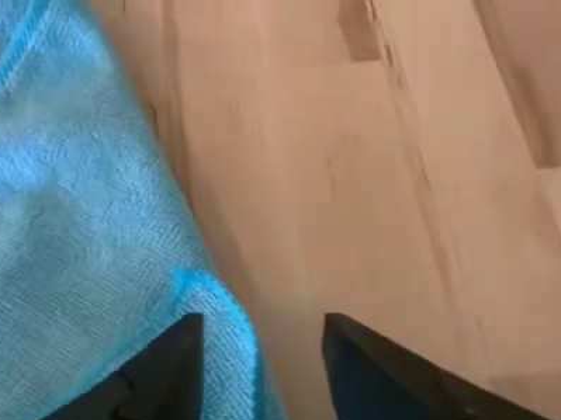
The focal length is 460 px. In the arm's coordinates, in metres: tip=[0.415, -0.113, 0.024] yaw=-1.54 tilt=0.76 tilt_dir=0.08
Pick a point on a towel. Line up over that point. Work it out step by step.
Towel: pixel (31, 261)
Spot straight below the gripper: (268, 358)
Error right in the picture ≈ -0.078 m
Error up in the picture ≈ 0.033 m
Picture right, in the arm's axes = (cos(yaw), sin(yaw)) = (cos(-1.54), sin(-1.54)) = (0.031, -1.000)
Picture up, in the arm's axes = (-sin(yaw), cos(yaw)) = (1.000, 0.031)
Move = error right × picture right + error up × picture up = -0.078 × (0.031, -1.000) + 0.033 × (1.000, 0.031) = (0.031, 0.079) m
New position = tip + move = (0.415, -0.113) + (0.031, 0.079) = (0.446, -0.034) m
Length of the move = √(0.031² + 0.079²) = 0.085 m
Lined up before moving (within 0.02 m)? 0.085 ≥ 0.02, so no
